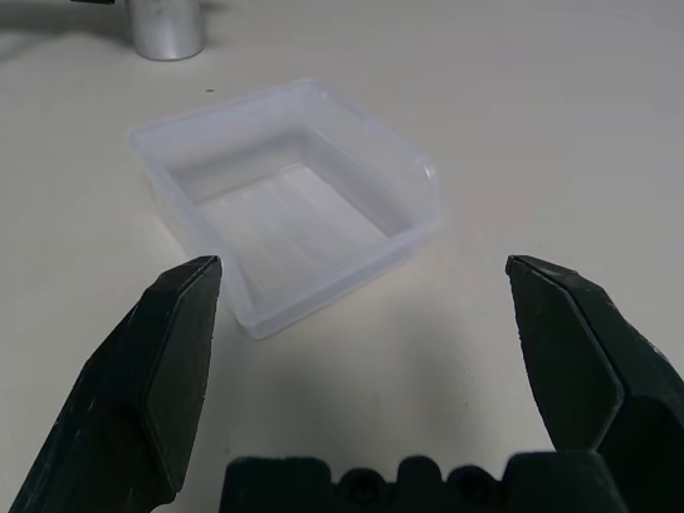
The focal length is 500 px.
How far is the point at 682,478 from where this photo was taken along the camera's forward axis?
7.1 centimetres

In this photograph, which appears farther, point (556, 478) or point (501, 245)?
point (501, 245)

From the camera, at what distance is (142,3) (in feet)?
1.124

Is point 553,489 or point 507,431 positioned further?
point 507,431

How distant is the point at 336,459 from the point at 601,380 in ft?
0.311

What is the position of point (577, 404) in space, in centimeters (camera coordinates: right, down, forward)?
(4.2, 2.7, 9.1)

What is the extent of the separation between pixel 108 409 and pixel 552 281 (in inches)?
3.44

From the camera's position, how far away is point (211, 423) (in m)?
0.165

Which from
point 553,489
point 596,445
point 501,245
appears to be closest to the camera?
point 553,489

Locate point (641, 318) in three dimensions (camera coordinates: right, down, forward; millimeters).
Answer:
(115, 24, 194)

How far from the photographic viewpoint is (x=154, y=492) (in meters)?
0.084

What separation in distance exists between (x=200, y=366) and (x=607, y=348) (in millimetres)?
77

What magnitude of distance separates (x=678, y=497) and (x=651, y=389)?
15mm

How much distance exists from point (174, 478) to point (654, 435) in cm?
7.7

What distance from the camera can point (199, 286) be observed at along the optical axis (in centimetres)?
10.7

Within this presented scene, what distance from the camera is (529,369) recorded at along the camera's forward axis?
0.367ft

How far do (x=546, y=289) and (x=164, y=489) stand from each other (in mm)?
84

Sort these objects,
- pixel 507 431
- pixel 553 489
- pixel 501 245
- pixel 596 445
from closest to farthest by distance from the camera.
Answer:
pixel 553 489 < pixel 596 445 < pixel 507 431 < pixel 501 245

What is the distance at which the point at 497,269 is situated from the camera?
0.219 meters

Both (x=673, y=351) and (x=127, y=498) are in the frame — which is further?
(x=673, y=351)

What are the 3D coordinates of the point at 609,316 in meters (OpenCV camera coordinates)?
(0.049, 0.011, 0.094)

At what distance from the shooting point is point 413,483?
61 mm

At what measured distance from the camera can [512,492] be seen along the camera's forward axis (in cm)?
6.0
